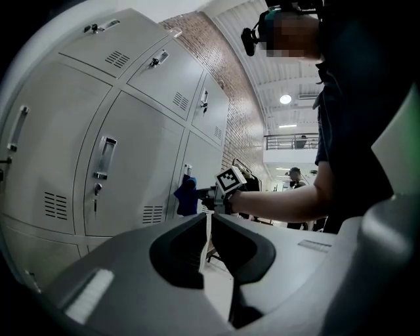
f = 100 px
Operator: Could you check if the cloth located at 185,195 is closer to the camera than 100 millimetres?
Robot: No
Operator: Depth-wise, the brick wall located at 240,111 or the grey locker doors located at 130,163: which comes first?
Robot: The grey locker doors
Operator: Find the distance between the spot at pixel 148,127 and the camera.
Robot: About 272 millimetres
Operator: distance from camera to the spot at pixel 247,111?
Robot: About 2505 millimetres
